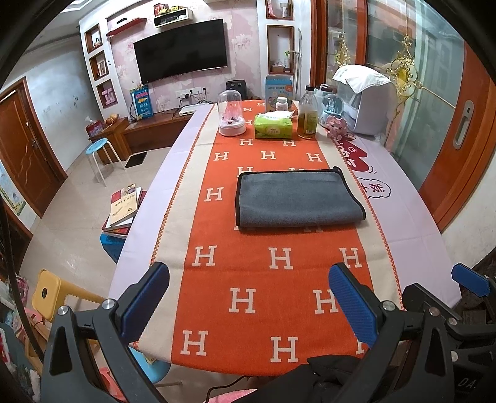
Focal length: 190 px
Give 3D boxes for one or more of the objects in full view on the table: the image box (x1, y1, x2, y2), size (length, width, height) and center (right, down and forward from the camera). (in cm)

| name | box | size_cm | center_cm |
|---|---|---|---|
| gray folded towel | [235, 167, 366, 228] | [29.2, 18.1, 3.3] | [12.1, -1.6, 44.7] |

